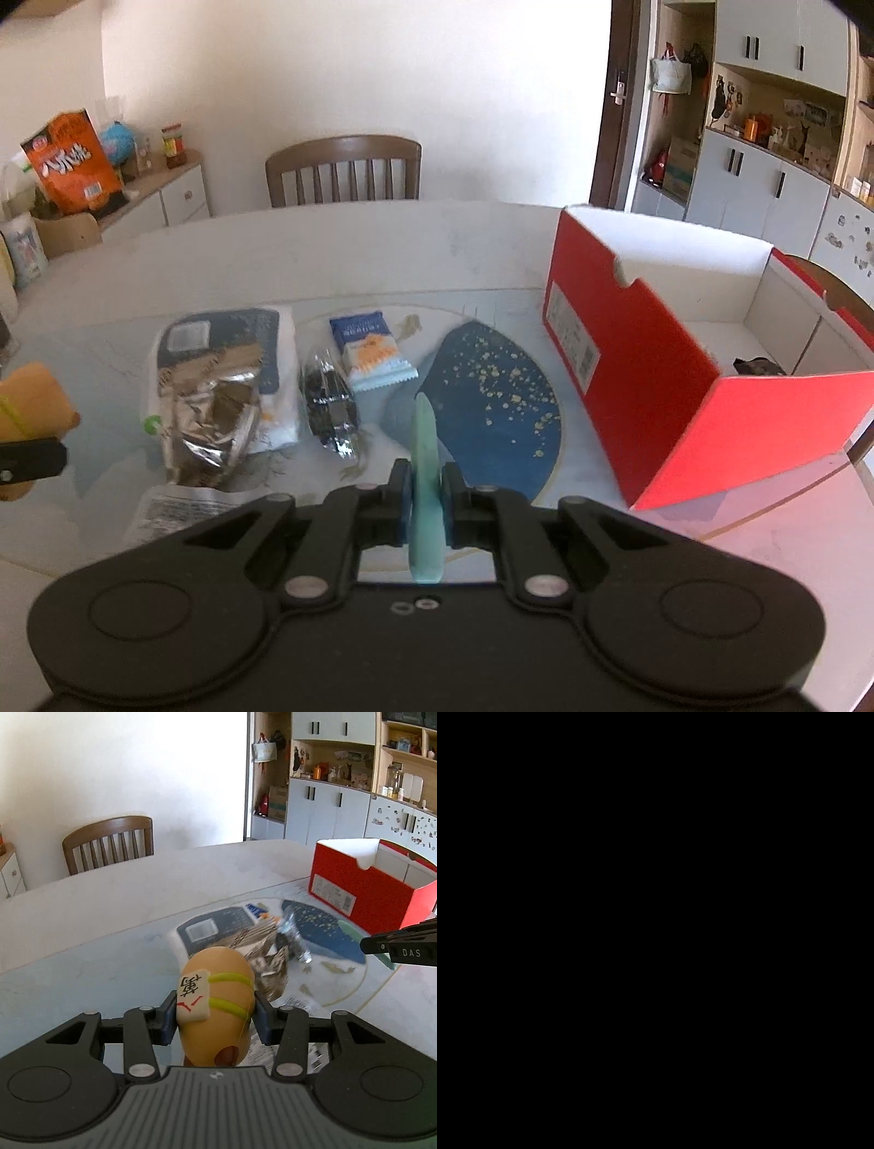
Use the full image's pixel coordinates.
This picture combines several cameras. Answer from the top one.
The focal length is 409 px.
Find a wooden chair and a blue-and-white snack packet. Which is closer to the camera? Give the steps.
Wooden chair: pixel (346, 150), depth ~ 101.2 cm
Blue-and-white snack packet: pixel (369, 348), depth ~ 30.0 cm
Compare the depths: 30.0 < 101.2
Closer to the camera: blue-and-white snack packet
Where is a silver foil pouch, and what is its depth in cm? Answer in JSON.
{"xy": [213, 416], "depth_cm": 20.2}
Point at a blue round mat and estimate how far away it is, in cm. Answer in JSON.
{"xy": [492, 405], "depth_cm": 28.0}
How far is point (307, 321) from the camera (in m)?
0.35
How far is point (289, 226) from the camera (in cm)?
52.7
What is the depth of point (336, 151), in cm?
100.7
